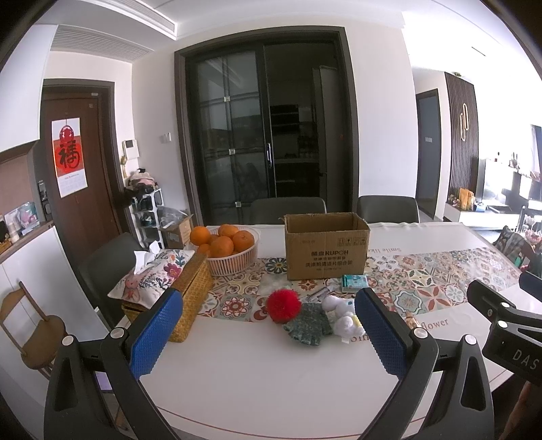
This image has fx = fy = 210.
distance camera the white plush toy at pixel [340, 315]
0.388 meters
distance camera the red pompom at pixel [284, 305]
0.418 meters
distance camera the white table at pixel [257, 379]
0.313 meters
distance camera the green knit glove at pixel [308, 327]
0.390 meters
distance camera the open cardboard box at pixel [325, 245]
0.531 meters
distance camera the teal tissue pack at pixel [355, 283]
0.505 meters
